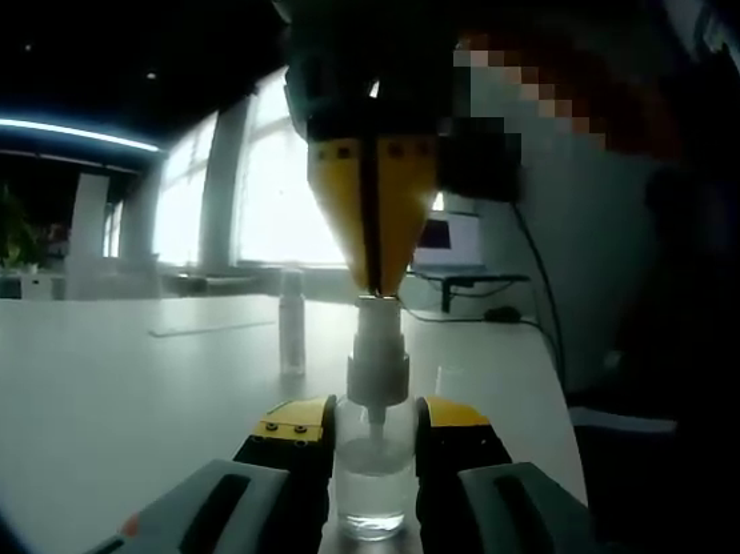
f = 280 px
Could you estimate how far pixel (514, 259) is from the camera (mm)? 1086
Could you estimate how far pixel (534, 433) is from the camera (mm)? 163
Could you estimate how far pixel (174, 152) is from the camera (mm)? 3065
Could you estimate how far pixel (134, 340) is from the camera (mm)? 336
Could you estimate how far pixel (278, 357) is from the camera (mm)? 366
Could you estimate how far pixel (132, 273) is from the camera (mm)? 842
